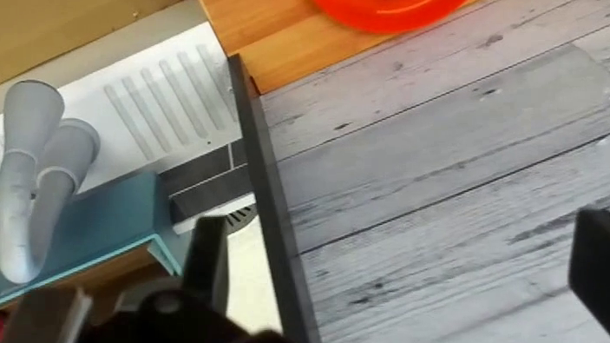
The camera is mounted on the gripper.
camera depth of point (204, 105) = 56.9 cm
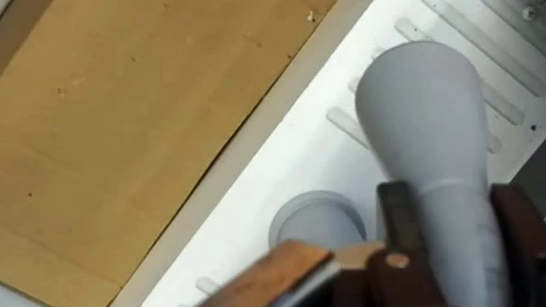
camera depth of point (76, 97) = 40.6 cm
